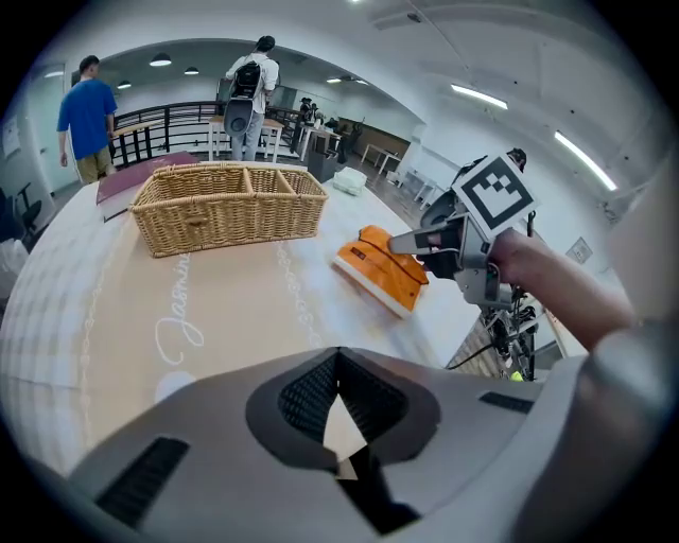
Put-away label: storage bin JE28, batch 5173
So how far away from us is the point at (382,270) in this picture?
24.9 centimetres
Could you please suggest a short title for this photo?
Gripper Workspace with Wicker Basket
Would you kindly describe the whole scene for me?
A wide fisheye view shows a table with a patterned cloth, holding a wicker basket and an orange item that a second gripper is reaching for. A person's arm extends in from the right, and a square black-and-white marker sits on that gripper. In the background, people stand in a bright indoor room with tables, a dark railing and ceiling lights.
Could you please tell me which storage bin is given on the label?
The storage bin given on the label is JE28.
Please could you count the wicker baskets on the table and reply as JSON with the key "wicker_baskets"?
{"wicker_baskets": 1}
